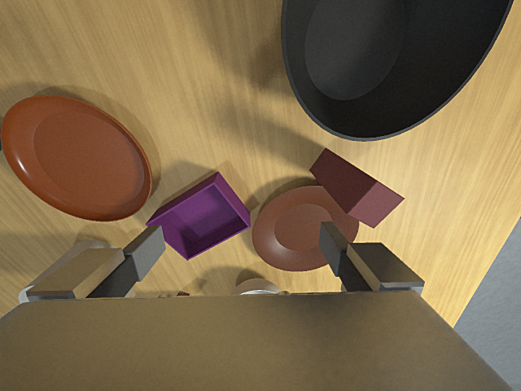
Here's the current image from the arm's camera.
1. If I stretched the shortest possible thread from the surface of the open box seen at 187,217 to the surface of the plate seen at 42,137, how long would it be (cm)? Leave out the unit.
1.7
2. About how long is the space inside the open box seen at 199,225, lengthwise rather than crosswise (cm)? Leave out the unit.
10.8
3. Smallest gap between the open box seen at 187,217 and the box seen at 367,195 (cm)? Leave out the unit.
10.9
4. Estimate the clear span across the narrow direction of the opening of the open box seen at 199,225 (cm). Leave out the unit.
7.7
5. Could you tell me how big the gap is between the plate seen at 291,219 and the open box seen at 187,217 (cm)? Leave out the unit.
0.8
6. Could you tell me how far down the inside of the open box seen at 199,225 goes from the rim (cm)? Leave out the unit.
3.5
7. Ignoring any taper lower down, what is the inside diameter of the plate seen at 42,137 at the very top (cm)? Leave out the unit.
15.5
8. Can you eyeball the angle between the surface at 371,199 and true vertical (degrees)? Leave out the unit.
90
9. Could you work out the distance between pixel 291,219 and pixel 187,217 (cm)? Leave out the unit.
16.3
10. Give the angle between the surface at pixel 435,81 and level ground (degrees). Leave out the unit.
66
